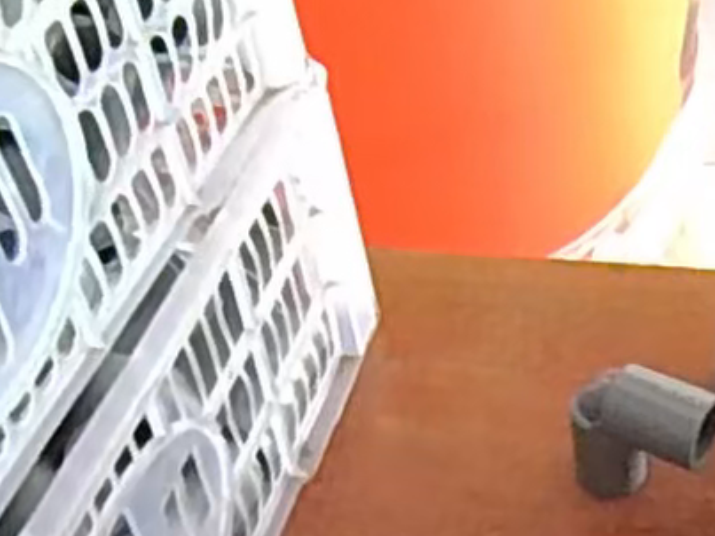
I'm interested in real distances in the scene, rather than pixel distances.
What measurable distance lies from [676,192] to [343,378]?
76.6 cm

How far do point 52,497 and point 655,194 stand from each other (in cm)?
93.1

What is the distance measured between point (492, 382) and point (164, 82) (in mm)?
221

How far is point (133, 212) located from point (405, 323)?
0.719 ft

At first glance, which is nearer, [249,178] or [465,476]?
[249,178]

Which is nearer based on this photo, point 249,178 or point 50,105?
point 50,105

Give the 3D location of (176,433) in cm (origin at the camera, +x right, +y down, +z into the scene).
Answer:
(-5.8, 5.4, 42.2)

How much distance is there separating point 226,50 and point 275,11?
0.037 meters

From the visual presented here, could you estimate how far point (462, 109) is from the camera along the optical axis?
0.994 meters

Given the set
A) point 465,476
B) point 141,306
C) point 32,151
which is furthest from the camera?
point 465,476

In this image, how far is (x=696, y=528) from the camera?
0.472 metres

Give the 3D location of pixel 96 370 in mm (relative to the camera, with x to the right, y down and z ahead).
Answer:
(-76, 29, 381)

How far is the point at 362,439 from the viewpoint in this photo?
0.542 m

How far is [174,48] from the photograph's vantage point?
40.8cm

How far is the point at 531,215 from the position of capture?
1.075 m

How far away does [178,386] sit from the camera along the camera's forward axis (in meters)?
0.424

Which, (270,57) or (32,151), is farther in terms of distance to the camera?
(270,57)

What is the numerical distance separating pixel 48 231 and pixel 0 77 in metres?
0.047

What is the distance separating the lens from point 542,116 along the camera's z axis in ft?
3.450

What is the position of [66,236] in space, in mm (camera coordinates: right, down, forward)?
(-82, -9, 365)

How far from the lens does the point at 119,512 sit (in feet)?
1.289

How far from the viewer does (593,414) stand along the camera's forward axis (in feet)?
1.550

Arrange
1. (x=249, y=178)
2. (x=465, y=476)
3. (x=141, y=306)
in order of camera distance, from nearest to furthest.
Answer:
(x=141, y=306), (x=249, y=178), (x=465, y=476)
